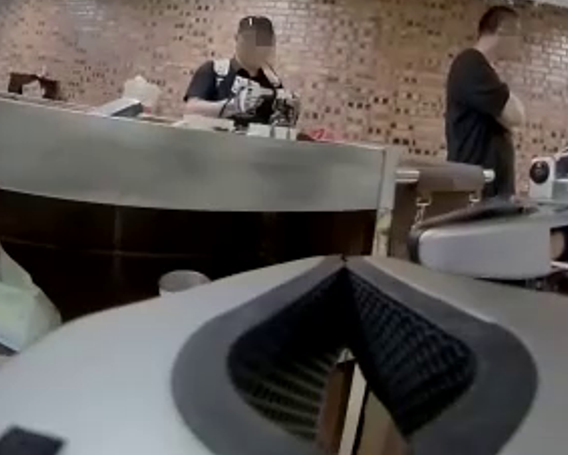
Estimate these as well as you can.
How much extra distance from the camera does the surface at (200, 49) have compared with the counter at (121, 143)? 1.81 metres.
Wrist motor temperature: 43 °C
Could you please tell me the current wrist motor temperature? The wrist motor temperature is 43 °C.
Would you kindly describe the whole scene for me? Two people in dark clothing are in a room with a tiled or brick-patterned wall, one behind a long curved counter and the other standing to the right with folded arms. In the foreground is a large pale grey device with a dark, textured opening, and another grey device part is visible at the right.
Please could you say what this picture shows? It shows an indoor space with two people near a long counter, seen past pale grey equipment in the foreground.
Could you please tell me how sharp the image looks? Rather soft and slightly blurry.
